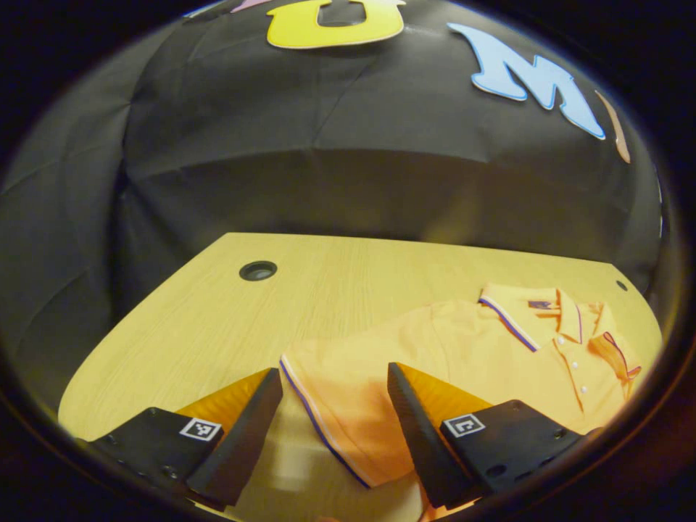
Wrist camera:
Query: How much extra depth does the sleeve located at 341,391 have over pixel 241,402?
[A] 9.5 centimeters
[B] 6.4 centimeters
[C] 2.8 centimeters
[D] 4.2 centimeters
Result: [B]
Query: Please give distance of pixel 293,157 from the sleeve located at 341,391.
[A] 41.0 centimeters
[B] 67.9 centimeters
Result: [A]
Query: nearer the camera? pixel 154,377 or pixel 272,299
[A] pixel 154,377
[B] pixel 272,299
Result: [A]
Query: What's the distance to pixel 293,157 from the camera position?
[A] 70.3 centimeters
[B] 20.3 centimeters
[C] 10.9 centimeters
[D] 37.8 centimeters
Result: [D]
Query: Could you estimate how far pixel 411,273 is from the camera?
[A] 32.3 centimeters
[B] 56.3 centimeters
Result: [A]
